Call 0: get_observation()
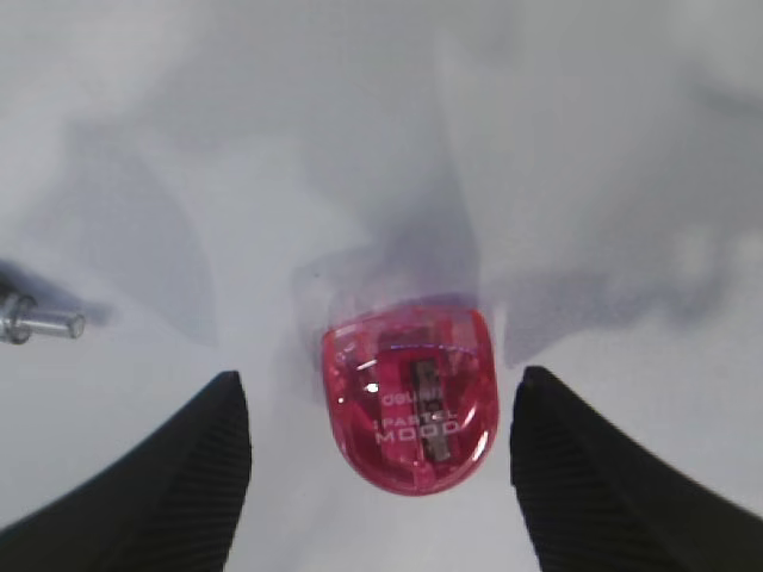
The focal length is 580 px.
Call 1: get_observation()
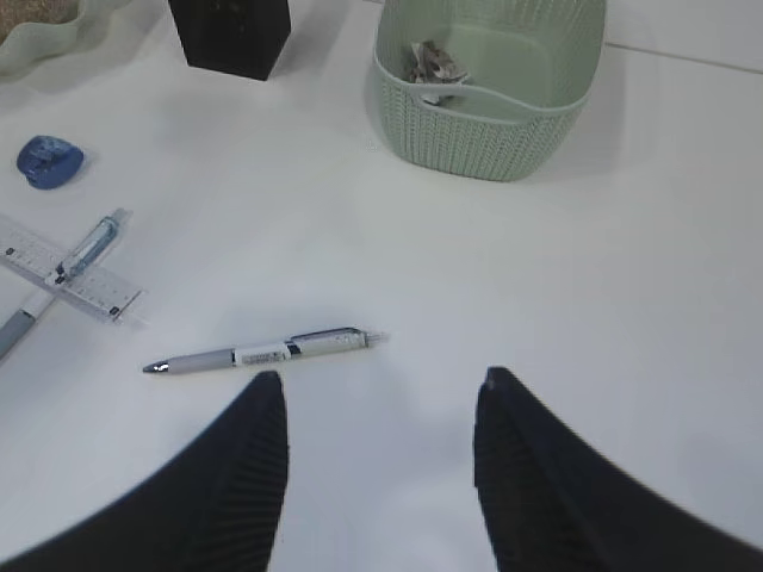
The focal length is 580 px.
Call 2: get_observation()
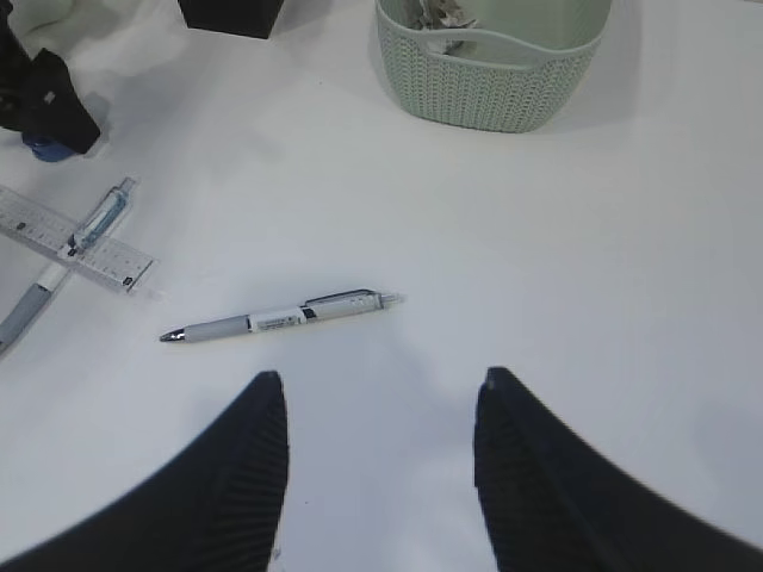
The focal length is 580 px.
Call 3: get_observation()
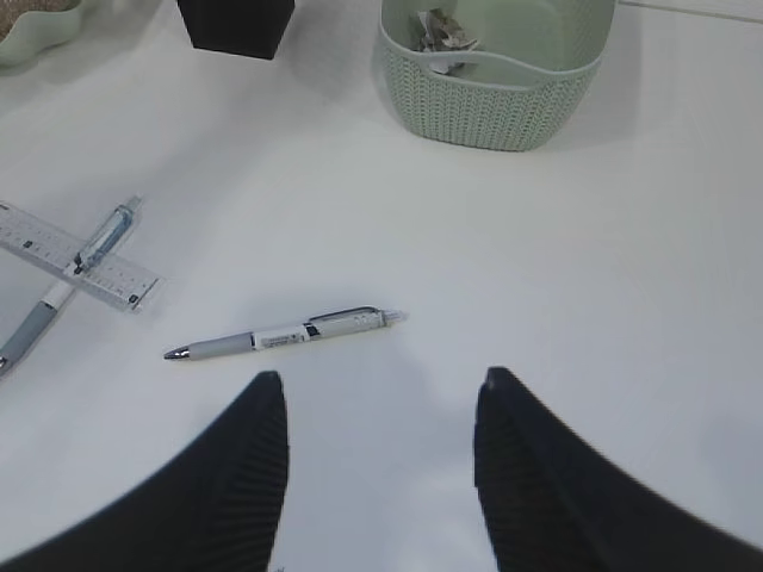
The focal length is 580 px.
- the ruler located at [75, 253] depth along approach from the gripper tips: 27.6 cm
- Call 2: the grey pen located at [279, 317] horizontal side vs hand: Left
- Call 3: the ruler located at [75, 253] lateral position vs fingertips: Left by 20.2 cm
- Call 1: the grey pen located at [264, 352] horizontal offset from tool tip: Left by 6.8 cm
